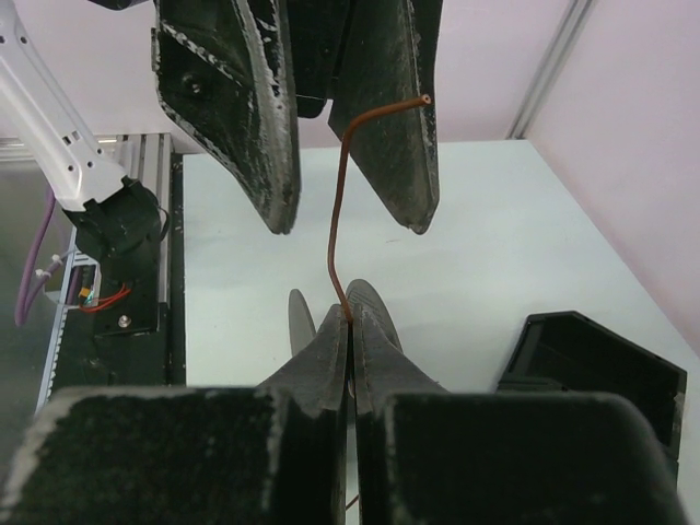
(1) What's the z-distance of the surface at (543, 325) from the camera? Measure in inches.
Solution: 22.0 inches
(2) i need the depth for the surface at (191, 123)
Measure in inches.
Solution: 5.0 inches
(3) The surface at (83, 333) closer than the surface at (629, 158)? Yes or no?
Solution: yes
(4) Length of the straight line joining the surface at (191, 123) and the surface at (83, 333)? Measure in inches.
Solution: 19.4 inches
